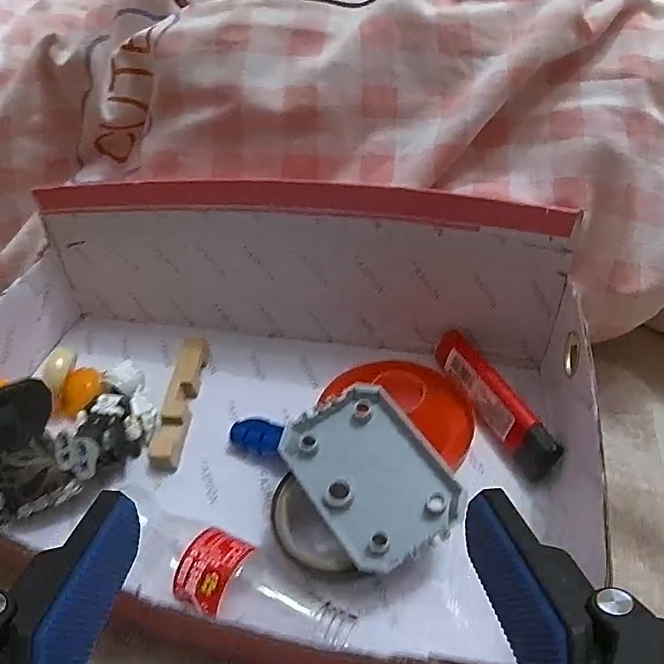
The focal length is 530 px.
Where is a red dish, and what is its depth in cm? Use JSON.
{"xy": [411, 404], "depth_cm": 20.8}
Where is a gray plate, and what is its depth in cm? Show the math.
Pixel: (369, 476)
Edges: (317, 513), (424, 439)
Span in pixels = √((424 − 317)² + (513 − 439)²) = 130 px
Actual span ≈ 4.7 cm
Distance from the camera = focal length × actual span / span in pixels = 530 × 4.7 / 130 = 19.2 cm
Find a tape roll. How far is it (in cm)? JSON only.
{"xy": [305, 536], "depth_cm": 17.8}
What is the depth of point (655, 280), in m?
0.199
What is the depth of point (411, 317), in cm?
25.2
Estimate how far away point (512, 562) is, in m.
0.085
